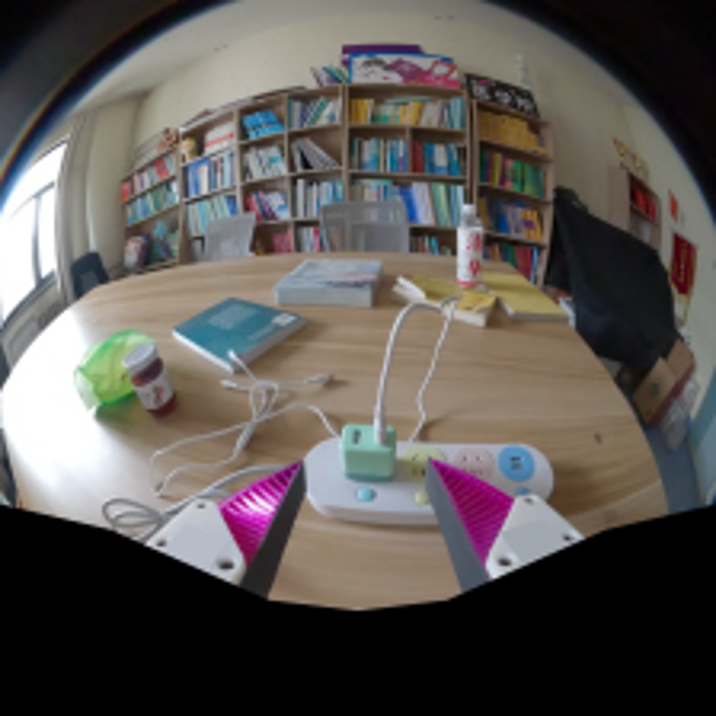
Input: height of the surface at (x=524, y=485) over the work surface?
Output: Approximately 2.9 cm
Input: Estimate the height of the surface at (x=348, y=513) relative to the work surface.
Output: Approximately 2.1 cm
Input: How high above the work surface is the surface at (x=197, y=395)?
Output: Approximately 0.0 cm
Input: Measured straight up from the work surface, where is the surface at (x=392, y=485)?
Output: Approximately 3.0 cm
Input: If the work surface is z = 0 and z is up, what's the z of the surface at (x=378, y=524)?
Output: Approximately 0.0 cm
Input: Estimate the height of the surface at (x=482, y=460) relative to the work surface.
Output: Approximately 3.1 cm
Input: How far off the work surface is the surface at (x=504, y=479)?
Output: Approximately 3.0 cm
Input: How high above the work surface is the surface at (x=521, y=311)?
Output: Approximately 1.7 cm
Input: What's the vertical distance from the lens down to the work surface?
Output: Approximately 23.6 cm
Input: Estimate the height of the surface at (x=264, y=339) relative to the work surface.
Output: Approximately 1.8 cm
